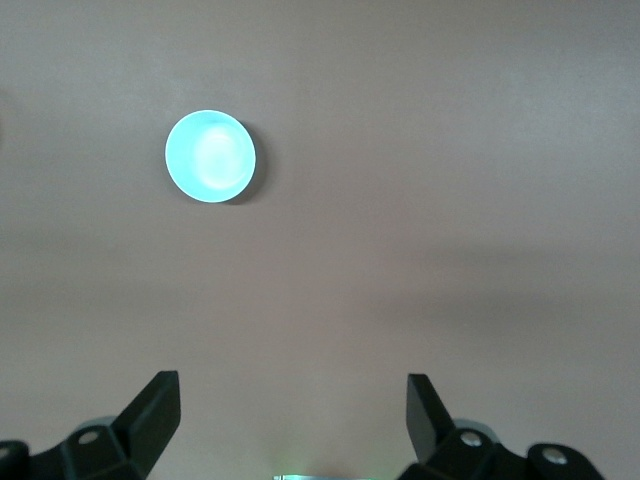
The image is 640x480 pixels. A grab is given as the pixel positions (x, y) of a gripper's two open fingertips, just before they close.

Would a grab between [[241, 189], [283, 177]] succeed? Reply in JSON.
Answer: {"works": false, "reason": "finger_hits_object"}

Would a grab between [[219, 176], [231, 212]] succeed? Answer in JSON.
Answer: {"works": true}

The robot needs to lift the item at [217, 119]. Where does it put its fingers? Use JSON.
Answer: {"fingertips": [[217, 182], [217, 207]]}

